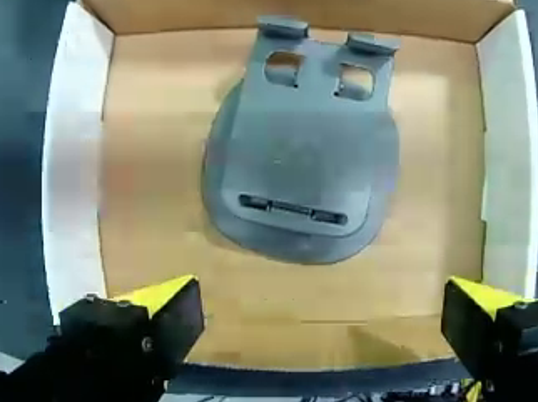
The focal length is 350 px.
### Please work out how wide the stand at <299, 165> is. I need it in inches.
about 3.1 inches

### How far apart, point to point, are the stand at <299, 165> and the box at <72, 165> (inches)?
about 4.2 inches

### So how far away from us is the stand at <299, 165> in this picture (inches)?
about 5.2 inches

